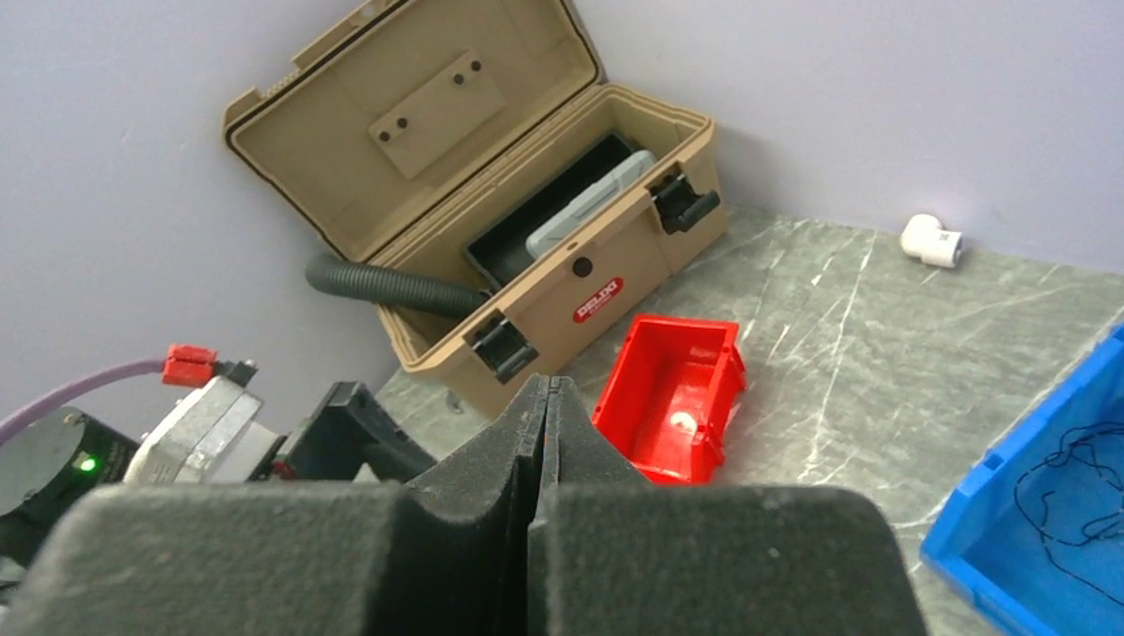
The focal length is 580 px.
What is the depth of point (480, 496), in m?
0.072
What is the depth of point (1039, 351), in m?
0.524
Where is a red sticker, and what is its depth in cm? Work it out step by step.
Location: (614, 285)
Endpoints: (574, 320), (622, 279)
Span in pixels = sqrt((622 - 574)**2 + (320 - 279)**2) = 63 px
Physical span ~ 7.9 cm
Distance = focal length * physical span / span in pixels = 580 * 7.9 / 63 = 72.7 cm
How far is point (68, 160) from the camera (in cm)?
59.2
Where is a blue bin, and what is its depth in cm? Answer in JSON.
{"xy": [1023, 542], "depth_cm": 44.2}
